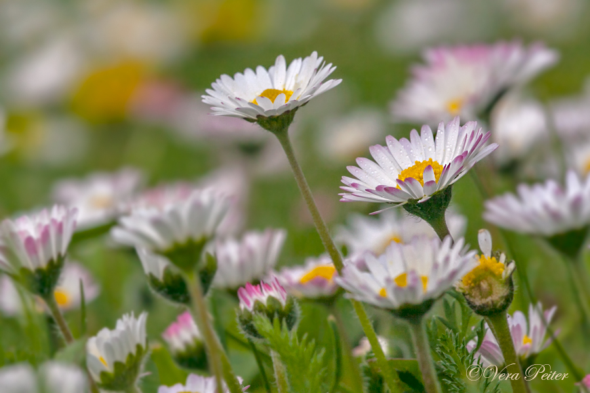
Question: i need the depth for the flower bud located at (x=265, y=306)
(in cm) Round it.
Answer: It's 17cm away.

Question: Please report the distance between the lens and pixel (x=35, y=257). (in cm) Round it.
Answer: Around 17cm.

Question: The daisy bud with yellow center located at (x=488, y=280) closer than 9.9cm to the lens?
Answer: no

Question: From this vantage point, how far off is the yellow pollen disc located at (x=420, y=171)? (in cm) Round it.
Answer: Roughly 16cm.

